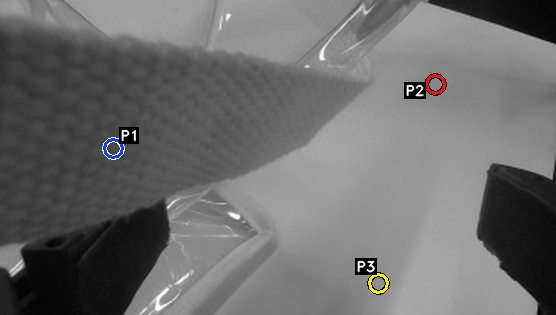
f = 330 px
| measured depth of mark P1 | 37mm. |
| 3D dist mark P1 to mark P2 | 345mm. |
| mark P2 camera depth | 325mm. |
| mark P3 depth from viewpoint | 160mm. |
